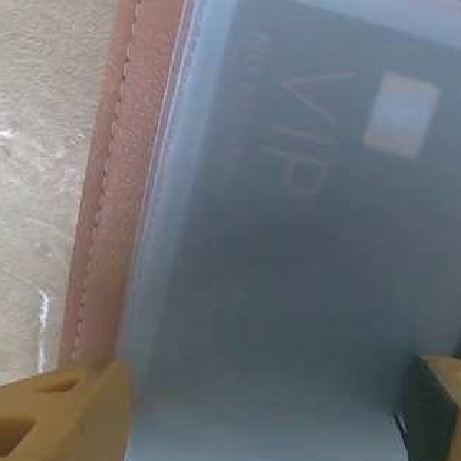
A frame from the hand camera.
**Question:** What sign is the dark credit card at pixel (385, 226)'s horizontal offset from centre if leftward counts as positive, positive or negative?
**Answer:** Negative.

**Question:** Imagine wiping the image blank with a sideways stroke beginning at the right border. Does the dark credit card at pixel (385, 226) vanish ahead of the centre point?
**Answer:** Yes.

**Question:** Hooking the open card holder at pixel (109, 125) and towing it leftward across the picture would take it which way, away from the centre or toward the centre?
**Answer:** Away from the centre.

